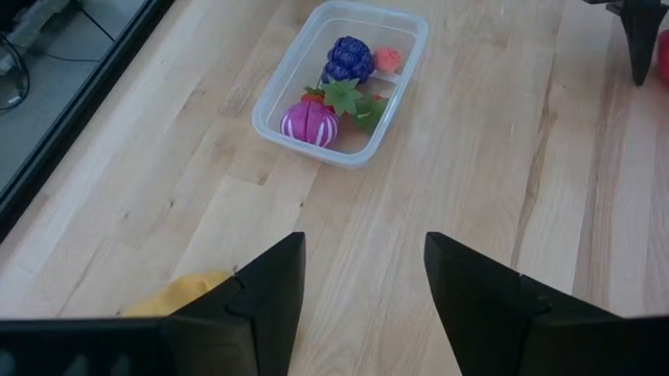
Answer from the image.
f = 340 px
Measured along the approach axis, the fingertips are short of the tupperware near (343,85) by 238 mm.
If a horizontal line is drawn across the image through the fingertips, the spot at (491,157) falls above it.
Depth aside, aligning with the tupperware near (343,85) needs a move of 5 mm to the left and 41 mm up.
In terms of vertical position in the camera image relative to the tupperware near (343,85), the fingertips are further down.
